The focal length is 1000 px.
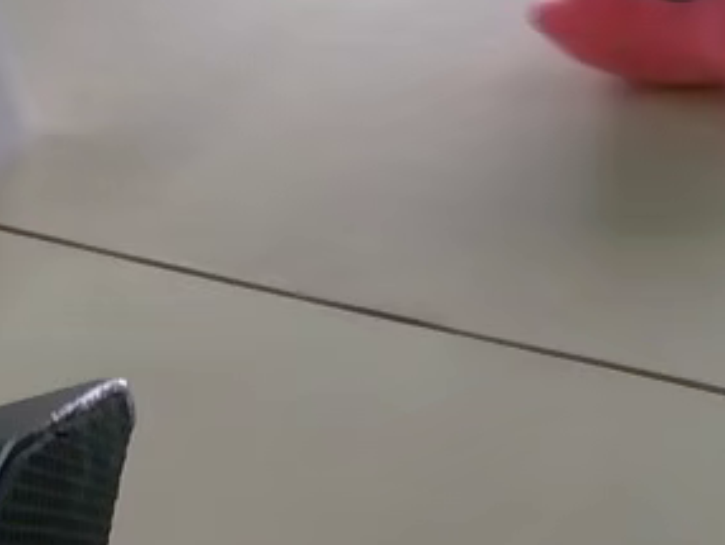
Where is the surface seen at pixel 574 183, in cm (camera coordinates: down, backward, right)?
(-2.9, -32.2, 6.8)

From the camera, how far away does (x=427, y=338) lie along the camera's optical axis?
27.6cm

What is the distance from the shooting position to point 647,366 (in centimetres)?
25.3

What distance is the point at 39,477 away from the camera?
76 mm

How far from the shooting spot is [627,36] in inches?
12.86

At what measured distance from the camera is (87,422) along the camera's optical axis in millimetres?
88

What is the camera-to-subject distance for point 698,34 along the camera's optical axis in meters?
0.317

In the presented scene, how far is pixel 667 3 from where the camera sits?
0.319m

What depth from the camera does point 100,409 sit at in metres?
0.092

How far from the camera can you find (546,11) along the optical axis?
335mm
